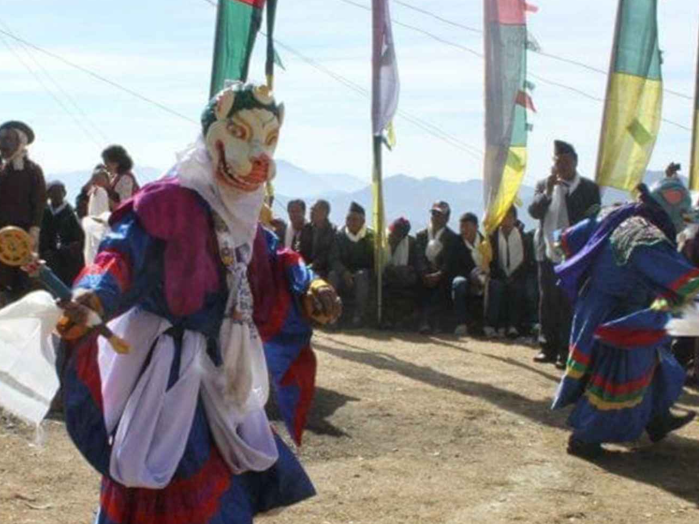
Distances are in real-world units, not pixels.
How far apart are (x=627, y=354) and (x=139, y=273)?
3949mm

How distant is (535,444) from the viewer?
24.7 ft

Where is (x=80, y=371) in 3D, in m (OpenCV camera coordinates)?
(-0.95, 0.39, 4.04)

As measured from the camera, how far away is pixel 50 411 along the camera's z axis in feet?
23.4

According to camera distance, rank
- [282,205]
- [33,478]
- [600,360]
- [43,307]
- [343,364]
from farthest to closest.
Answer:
[282,205], [343,364], [600,360], [33,478], [43,307]

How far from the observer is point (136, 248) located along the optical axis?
4.00m

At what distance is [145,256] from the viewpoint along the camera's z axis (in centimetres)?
402

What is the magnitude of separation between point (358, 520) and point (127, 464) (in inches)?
79.1

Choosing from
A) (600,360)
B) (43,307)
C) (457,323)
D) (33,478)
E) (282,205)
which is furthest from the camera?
(282,205)

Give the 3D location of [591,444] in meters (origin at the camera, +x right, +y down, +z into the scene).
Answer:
(1.46, 1.11, 7.24)

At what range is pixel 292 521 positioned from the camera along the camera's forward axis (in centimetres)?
550

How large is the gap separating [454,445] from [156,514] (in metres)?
3.63

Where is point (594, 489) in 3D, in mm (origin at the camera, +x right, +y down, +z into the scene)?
(1334, 1249, 6548)

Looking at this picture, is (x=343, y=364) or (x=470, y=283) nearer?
(x=343, y=364)

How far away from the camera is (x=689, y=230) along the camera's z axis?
974cm

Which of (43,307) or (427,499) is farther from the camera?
(427,499)

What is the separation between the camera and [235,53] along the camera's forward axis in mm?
10792

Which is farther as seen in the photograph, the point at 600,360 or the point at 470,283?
the point at 470,283

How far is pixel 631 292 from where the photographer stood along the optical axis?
23.3ft

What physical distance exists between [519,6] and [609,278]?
4.51m

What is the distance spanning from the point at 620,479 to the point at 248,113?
3.68 meters

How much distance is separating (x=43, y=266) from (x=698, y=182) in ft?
26.4

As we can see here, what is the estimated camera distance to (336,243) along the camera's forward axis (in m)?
13.4
